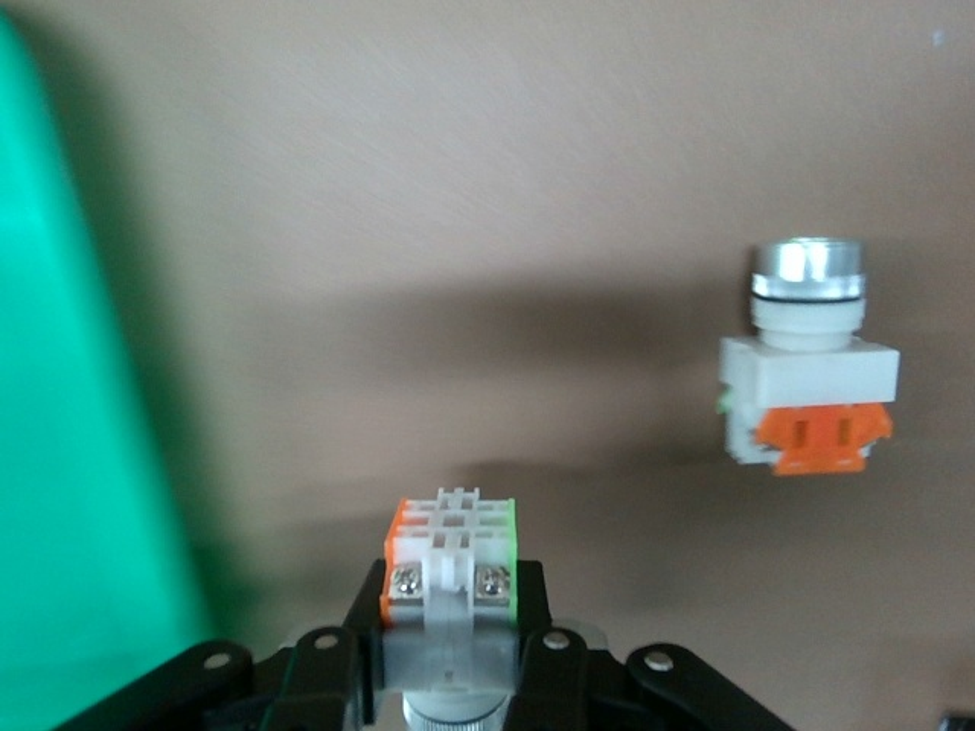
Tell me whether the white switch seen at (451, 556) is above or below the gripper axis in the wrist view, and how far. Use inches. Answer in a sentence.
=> Measured in the wrist cam image, the white switch seen at (451, 556)'s vertical distance from the end effector's aim line is 1 inch up.
